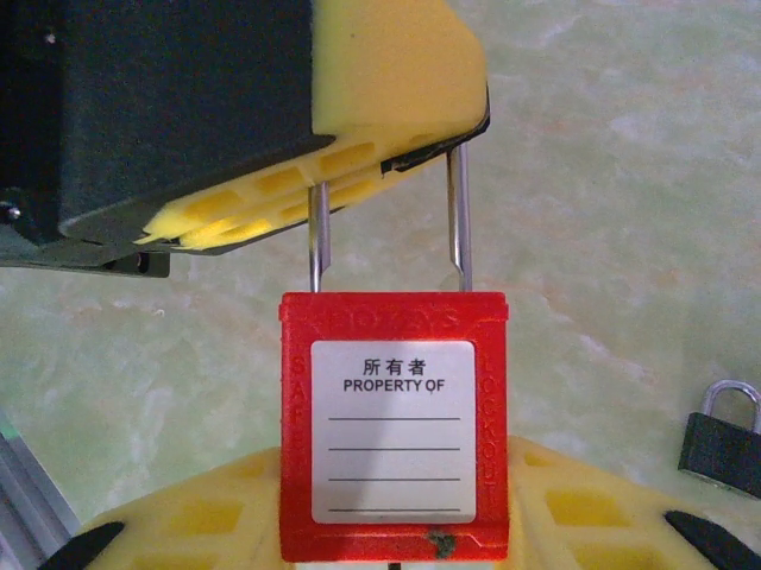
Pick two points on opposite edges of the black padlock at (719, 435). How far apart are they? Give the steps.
Physical span ~ 4.8 cm
Endpoints: (719, 381), (719, 483)
Span in the image = 483 - 381 = 102 px
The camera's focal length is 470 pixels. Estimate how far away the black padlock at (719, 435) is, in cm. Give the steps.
Depth = focal length * physical span / span in the image = 470 * 4.8 / 102 = 22.1 cm
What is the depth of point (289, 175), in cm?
7.4
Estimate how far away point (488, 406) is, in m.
0.077
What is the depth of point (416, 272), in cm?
28.6
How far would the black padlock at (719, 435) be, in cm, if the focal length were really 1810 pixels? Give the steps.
Depth = focal length * physical span / span in the image = 1810 * 4.8 / 102 = 85.2 cm
